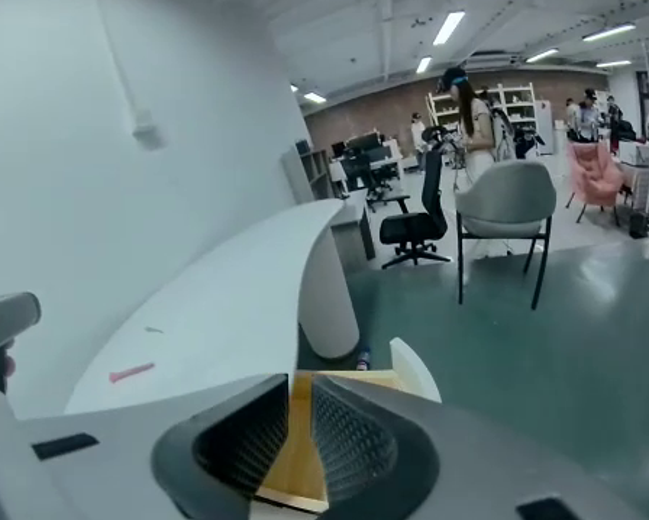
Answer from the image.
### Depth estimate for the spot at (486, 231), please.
~983 mm

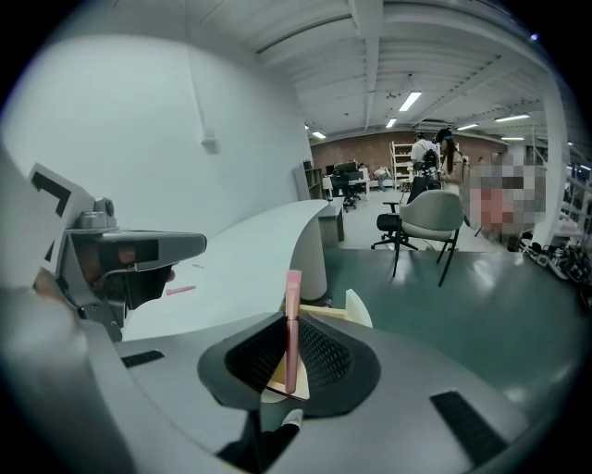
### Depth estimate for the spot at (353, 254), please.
~1594 mm

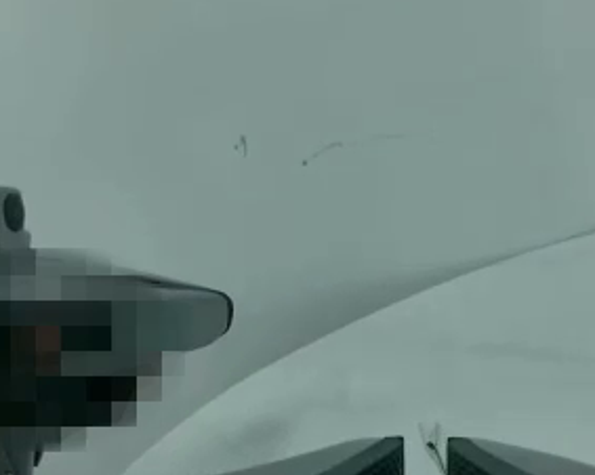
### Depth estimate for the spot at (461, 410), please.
~183 mm

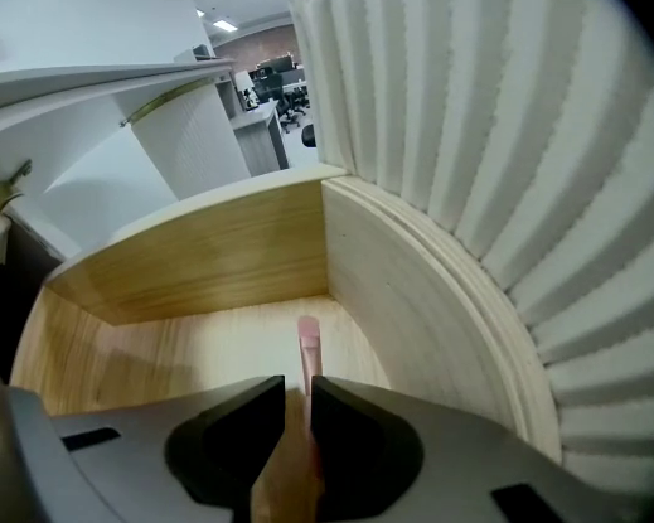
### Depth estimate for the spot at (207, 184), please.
~522 mm

